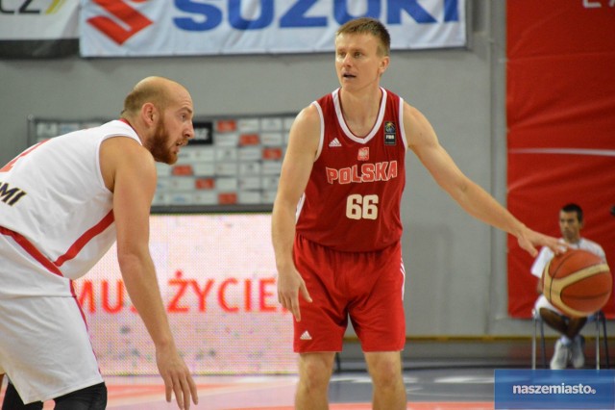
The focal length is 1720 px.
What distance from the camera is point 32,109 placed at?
1862 centimetres

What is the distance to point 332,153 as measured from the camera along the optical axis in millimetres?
7965

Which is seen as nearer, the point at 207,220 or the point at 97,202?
the point at 97,202

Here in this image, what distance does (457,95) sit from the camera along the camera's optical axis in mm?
17859

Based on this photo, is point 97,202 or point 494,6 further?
point 494,6

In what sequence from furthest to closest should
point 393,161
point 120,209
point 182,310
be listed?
point 182,310 → point 393,161 → point 120,209

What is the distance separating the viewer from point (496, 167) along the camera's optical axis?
17.7 metres

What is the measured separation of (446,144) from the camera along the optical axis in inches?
704

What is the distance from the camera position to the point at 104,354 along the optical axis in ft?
53.5

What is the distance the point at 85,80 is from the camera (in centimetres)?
1855

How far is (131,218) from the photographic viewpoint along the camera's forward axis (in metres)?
5.05

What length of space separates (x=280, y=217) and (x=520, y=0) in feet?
34.4

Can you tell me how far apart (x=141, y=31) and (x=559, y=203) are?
4764mm

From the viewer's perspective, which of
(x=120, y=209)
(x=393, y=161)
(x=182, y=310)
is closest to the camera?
(x=120, y=209)

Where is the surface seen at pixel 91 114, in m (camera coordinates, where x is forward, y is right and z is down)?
(18.47, -2.32, -0.98)

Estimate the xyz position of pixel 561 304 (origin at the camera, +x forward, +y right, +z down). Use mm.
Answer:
(9633, 1426, 558)

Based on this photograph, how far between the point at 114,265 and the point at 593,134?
499 centimetres

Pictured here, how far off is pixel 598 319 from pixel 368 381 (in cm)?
228

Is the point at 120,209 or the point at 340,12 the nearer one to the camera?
the point at 120,209

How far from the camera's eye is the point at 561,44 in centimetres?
1745

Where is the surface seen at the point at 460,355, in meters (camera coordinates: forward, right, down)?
(17.78, 1.59, 1.56)

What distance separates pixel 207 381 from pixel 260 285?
4.70 feet

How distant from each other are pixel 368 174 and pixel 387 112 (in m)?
0.35
